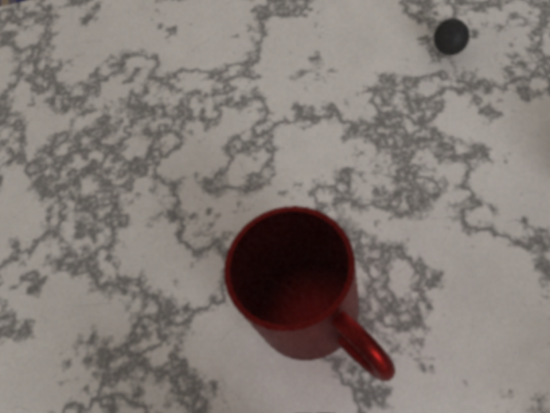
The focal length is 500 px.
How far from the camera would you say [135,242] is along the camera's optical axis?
0.357m

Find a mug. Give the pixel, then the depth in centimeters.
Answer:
(300, 285), 31.7 centimeters

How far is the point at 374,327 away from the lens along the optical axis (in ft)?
0.985

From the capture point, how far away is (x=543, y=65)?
1.197ft

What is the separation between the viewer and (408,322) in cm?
29.8

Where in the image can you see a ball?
(451, 36)

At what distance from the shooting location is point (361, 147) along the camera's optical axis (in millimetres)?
360

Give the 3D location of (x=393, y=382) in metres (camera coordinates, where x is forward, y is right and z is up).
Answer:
(0.284, 0.069, -0.102)

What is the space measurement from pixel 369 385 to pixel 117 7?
394mm

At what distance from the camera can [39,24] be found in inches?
18.85

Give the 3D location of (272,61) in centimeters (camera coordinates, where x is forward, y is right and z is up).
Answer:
(41.2, -0.1, 11.9)

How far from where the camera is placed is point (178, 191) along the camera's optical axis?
14.57 inches

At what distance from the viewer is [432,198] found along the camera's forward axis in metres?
0.332
